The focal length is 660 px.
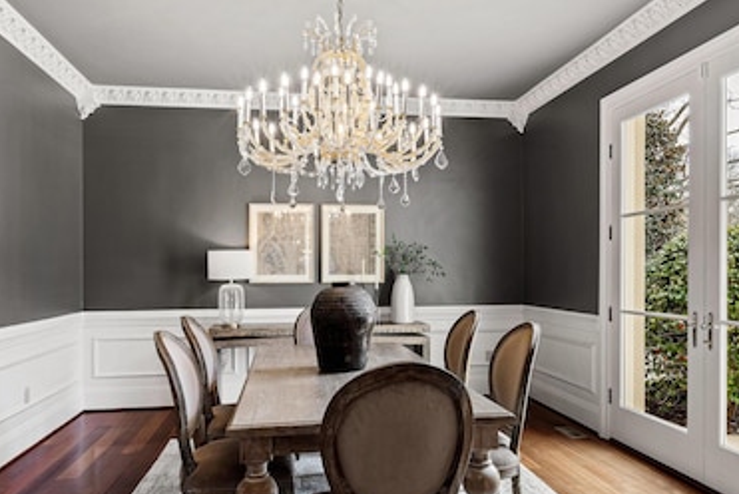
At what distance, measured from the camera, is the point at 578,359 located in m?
5.03

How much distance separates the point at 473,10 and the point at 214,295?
325 cm

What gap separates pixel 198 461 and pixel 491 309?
4.00 meters

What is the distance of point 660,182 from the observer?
4087 mm

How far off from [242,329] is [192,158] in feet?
5.37

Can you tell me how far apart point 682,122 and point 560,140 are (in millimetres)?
1614

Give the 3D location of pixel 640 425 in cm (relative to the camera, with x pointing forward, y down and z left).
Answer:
(418, 115, -175)

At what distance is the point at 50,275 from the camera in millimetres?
4908

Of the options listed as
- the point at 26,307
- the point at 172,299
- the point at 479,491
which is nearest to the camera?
the point at 479,491

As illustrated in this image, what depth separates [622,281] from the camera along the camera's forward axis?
176 inches

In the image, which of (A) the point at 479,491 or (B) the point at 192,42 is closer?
(A) the point at 479,491

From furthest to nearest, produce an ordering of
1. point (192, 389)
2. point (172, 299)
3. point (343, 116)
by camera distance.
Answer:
point (172, 299), point (343, 116), point (192, 389)

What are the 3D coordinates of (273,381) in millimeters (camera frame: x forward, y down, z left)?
(2754, 569, 403)

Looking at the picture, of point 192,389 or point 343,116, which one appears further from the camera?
point 343,116

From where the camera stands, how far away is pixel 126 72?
210 inches

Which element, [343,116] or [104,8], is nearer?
[343,116]

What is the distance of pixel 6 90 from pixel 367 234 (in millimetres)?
3004

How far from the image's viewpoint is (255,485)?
211cm

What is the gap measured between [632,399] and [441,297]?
6.96ft

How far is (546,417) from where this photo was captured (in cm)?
524

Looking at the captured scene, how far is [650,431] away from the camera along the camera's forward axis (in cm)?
406

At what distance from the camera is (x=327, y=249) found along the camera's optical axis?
5.87 m

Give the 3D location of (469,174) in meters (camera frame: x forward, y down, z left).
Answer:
(6.16, -0.68, -0.93)
